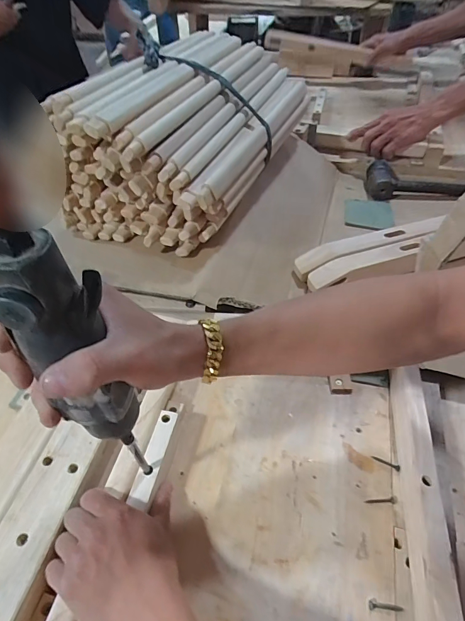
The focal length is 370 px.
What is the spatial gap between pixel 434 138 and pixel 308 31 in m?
0.798

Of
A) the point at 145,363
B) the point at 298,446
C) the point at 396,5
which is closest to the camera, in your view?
the point at 145,363

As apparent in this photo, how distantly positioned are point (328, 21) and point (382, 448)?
1489mm

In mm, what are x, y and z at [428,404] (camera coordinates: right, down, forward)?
(241, 115, 454)

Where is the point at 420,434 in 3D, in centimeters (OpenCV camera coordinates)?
(19.1, 12.6, 37.5)

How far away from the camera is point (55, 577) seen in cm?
29.4

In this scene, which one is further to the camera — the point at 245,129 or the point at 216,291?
the point at 245,129

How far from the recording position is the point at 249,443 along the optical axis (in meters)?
0.420

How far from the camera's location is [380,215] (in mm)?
742

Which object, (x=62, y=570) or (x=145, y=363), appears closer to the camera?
(x=145, y=363)

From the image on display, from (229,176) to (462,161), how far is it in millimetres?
595

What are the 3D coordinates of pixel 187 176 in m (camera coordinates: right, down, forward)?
(-0.056, -0.166, 0.471)

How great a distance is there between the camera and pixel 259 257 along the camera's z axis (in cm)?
59.0

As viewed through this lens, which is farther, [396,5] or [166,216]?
[396,5]

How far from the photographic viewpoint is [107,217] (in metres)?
0.542

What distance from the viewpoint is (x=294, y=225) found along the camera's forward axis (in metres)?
0.665

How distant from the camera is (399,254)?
0.585 meters

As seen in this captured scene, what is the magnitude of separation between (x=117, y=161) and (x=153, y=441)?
13.21 inches

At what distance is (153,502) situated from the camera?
1.144ft

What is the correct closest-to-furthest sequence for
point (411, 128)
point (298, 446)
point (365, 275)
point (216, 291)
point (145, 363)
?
point (145, 363) → point (298, 446) → point (216, 291) → point (365, 275) → point (411, 128)

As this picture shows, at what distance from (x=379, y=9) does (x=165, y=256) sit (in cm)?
121.7

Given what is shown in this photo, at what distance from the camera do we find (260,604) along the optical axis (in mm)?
316

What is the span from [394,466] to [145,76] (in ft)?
1.972
